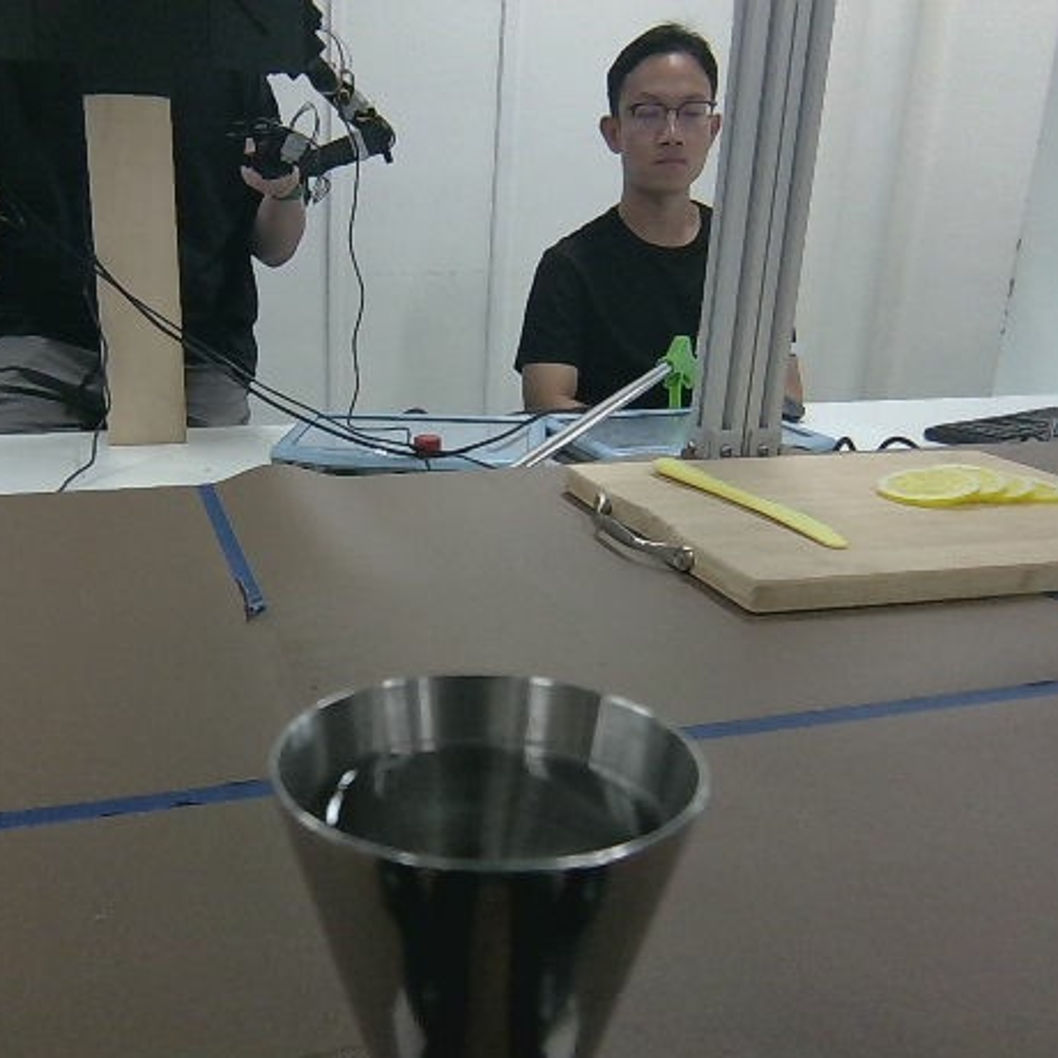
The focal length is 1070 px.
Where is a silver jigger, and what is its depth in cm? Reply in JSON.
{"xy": [491, 822], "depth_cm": 17.9}
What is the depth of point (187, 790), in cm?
35.7
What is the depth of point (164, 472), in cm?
117.8
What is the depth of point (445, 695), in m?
0.196
